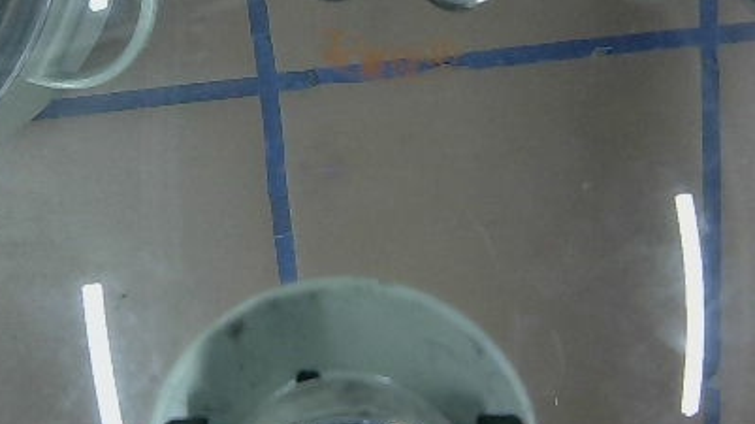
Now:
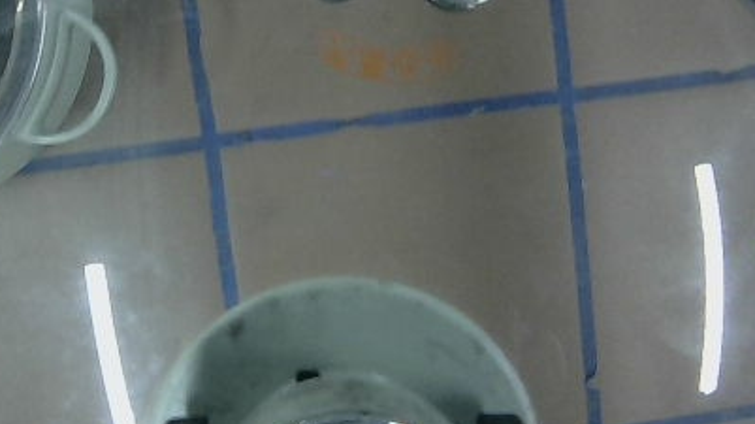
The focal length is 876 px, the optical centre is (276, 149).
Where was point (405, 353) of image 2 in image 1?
moved
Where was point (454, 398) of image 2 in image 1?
moved
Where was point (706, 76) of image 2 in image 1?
out of view
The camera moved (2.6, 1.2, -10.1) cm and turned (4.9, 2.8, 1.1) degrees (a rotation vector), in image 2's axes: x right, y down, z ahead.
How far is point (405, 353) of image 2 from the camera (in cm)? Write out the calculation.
Same point in image 1: it moved, so can't triangulate
Depth by eye ≈ 14.8 cm
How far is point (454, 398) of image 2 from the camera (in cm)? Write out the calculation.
Same point in image 1: it moved, so can't triangulate
Depth by eye ≈ 14.7 cm
